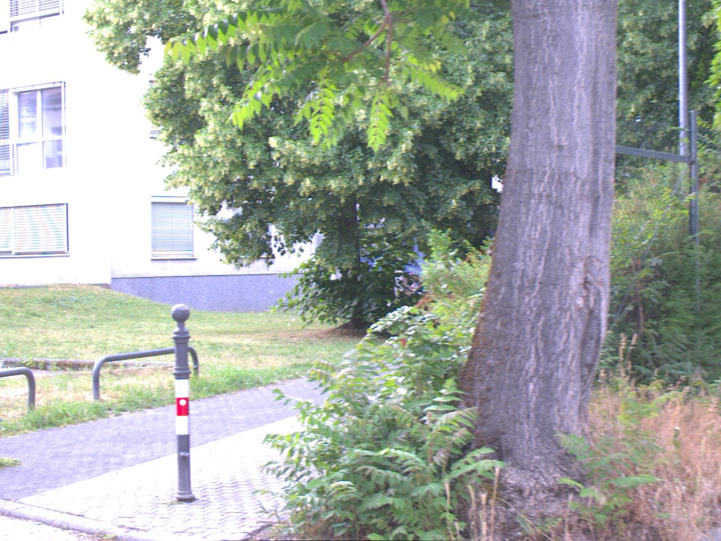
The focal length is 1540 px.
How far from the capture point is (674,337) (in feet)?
30.4

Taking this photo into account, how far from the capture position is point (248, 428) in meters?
11.6

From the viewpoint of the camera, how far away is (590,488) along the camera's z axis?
263 inches

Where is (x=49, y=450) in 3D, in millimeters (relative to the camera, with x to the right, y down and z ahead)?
(-2143, 1232, 10621)

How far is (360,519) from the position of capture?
6743mm

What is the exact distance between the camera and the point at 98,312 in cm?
3205

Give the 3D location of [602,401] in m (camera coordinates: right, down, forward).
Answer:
(1.11, 0.60, 7.12)

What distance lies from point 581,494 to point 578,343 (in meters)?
0.70

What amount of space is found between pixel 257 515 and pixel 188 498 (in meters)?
0.56

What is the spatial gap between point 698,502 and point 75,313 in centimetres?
2563

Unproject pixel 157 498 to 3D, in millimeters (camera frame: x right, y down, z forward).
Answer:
(-1130, 1265, 8604)

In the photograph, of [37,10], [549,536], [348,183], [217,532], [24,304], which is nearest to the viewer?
[549,536]

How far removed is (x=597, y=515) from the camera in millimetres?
6671

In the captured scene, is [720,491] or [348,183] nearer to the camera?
[720,491]

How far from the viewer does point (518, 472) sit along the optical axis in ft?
22.1

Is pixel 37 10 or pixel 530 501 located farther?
pixel 37 10

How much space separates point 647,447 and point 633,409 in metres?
1.25

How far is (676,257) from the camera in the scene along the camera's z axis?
9.51 meters

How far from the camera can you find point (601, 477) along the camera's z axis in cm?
663

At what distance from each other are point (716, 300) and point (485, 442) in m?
3.24

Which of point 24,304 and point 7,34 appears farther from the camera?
point 7,34

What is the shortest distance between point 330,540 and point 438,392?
0.89 meters

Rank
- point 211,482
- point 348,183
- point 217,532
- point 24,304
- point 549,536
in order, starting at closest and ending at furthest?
point 549,536
point 217,532
point 211,482
point 348,183
point 24,304
